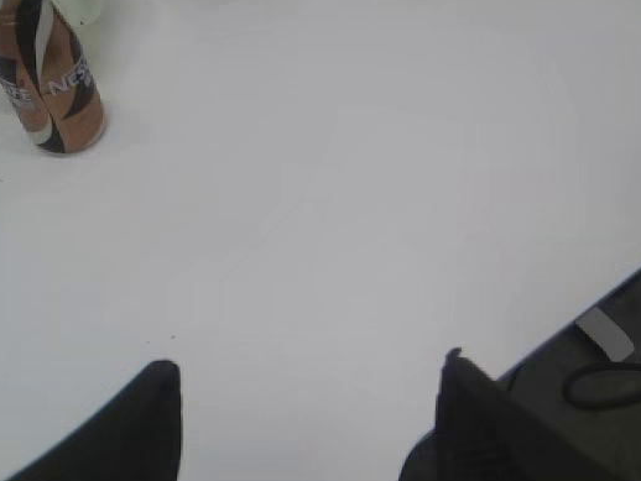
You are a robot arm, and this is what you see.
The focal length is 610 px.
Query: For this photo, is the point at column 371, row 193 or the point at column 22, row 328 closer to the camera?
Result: The point at column 22, row 328.
